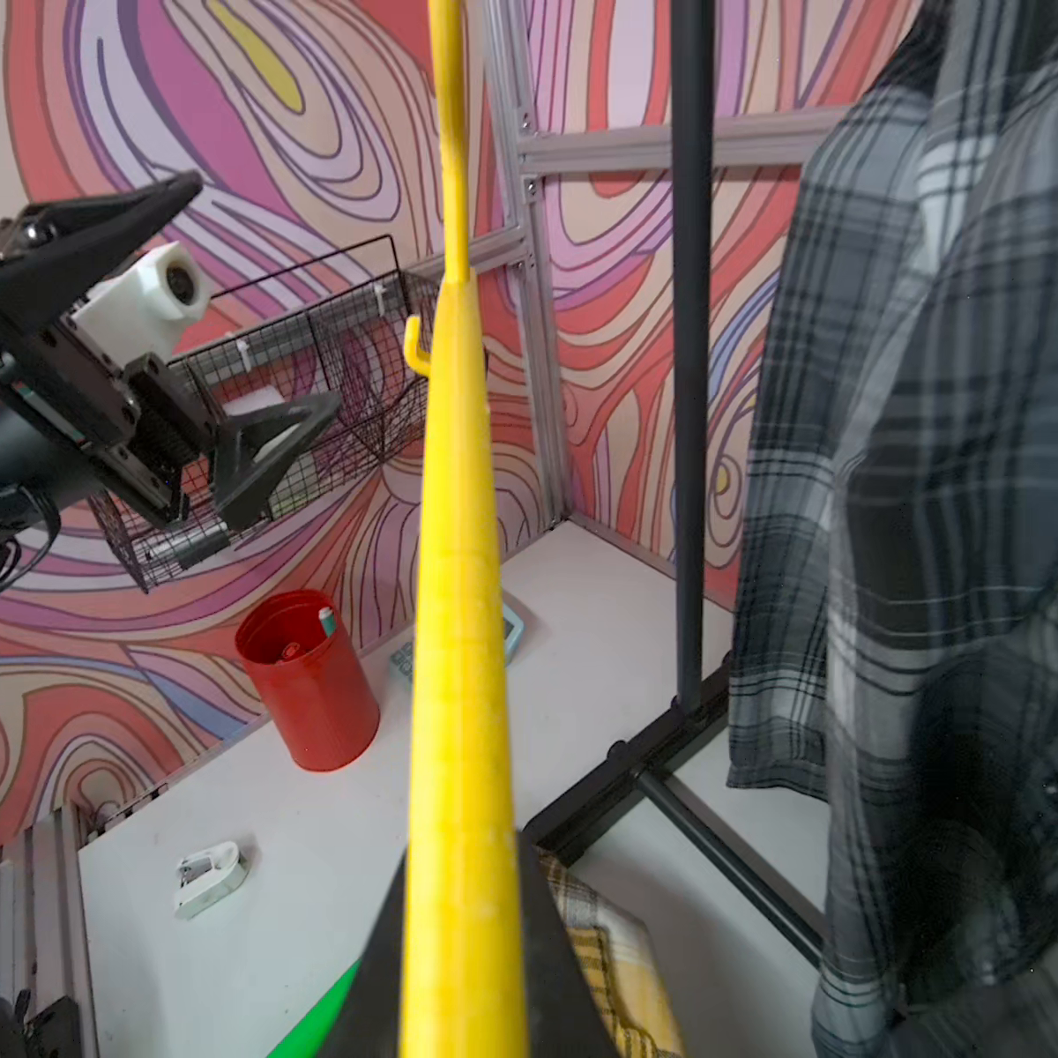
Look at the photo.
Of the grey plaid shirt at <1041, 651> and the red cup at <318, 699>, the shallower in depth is the grey plaid shirt.
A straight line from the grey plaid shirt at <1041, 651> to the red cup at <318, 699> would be 528 mm long.
